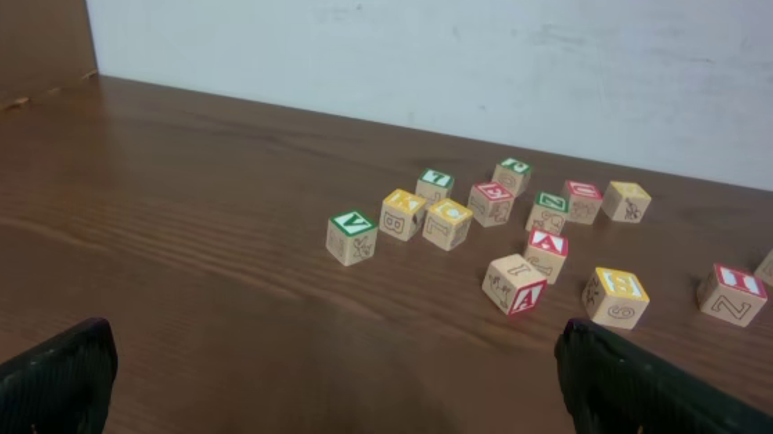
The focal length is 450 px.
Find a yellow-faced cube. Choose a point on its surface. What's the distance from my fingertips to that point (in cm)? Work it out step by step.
Where the fingertips would meet: pixel (328, 344), depth ≈ 9.5 cm
Yellow-faced cube: pixel (626, 198), depth ≈ 44.1 cm
Ahead = object depth - fingertip depth = 44.1 - 9.5 = 34.6 cm
Right of the fingertips ≈ 29.1 cm
Down from the fingertips ≈ -2.0 cm
Total distance = √(ahead² + right² + down²) = √(34.6² + 29.1² + (-2.0)²) = 45.3 cm
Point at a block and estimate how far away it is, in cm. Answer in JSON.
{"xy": [614, 294], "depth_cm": 31.7}
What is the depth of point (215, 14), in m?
0.615
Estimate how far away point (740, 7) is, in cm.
46.8
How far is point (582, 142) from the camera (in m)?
0.572
